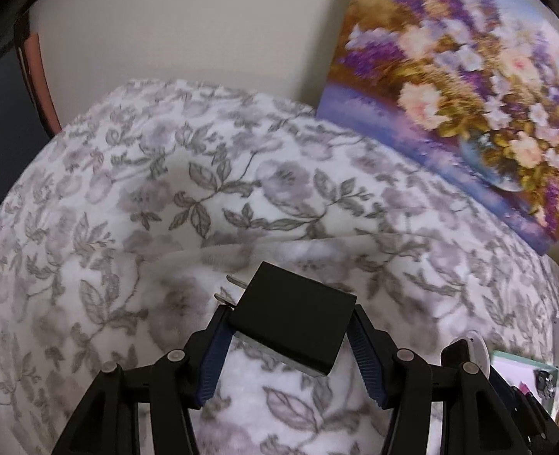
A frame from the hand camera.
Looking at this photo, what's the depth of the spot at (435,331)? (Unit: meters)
About 0.195 meters from the camera.
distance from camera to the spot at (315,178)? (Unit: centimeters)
The depth is 28.5 centimeters.
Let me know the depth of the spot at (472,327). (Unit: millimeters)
195 millimeters.
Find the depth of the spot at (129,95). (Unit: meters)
Close to 0.384 meters.
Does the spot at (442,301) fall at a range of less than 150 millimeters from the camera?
No
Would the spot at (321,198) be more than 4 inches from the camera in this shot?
Yes
